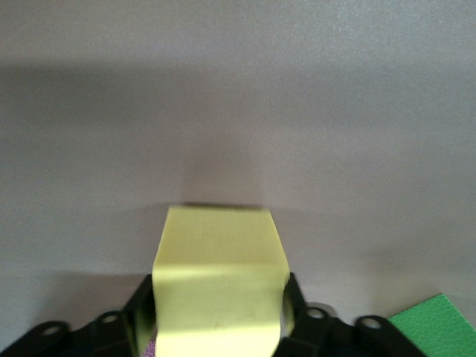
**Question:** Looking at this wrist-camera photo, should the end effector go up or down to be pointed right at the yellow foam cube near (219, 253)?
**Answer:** Up.

